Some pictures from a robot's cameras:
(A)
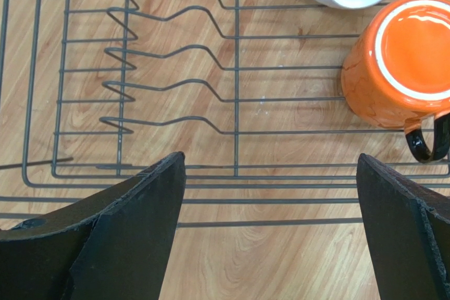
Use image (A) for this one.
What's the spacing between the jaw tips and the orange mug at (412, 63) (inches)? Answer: ~5.2 in
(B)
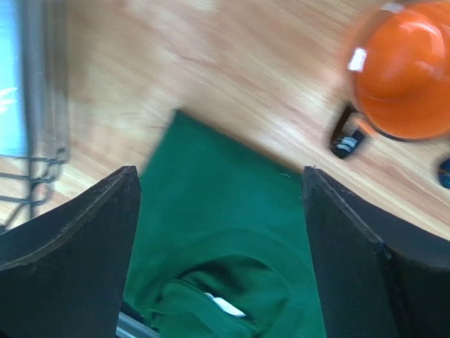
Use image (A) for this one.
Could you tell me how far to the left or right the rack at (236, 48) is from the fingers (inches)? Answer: 1.5 in to the left
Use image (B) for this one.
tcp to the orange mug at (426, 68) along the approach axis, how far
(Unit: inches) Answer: ~5.4 in
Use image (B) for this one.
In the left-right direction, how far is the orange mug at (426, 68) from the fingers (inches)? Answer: 5.6 in to the right
